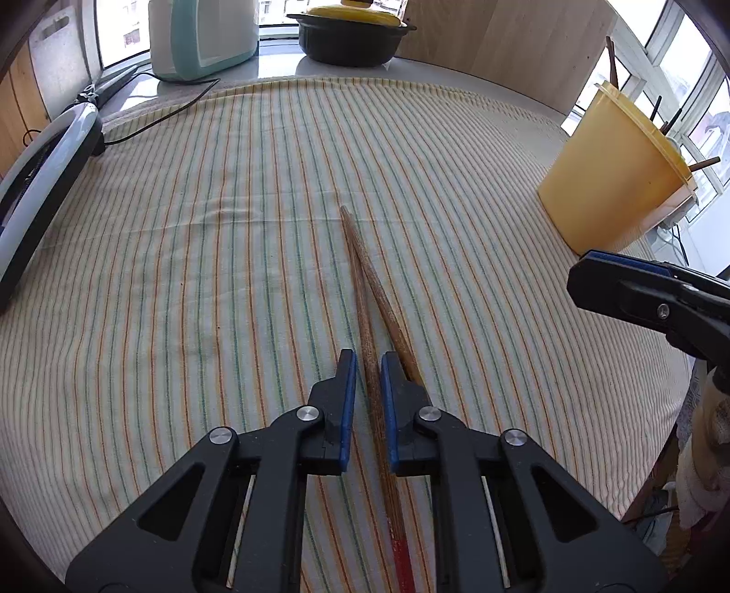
Query: Guess how far the striped cloth @ column 182, row 274 is from the lens. Measure in millimetres.
Result: Maybe 127 millimetres.
Query: What is the depth value of pixel column 570, row 121? Measure in millimetres.
Result: The depth is 526 millimetres.
Query: please estimate depth for pixel column 594, row 228
Measure in millimetres.
Result: I'd estimate 176 millimetres.
Query: Who is nearer to the camera, pixel column 271, row 294 or pixel column 239, row 188?
Result: Looks like pixel column 271, row 294.
Query: What depth does the camera see pixel column 573, row 329 at? Measure in millimetres.
Result: Roughly 165 millimetres from the viewpoint.
Query: How much deeper does pixel column 448, row 147 sit in the image than pixel column 240, row 298? Measure in millimetres.
Result: Approximately 101 millimetres.
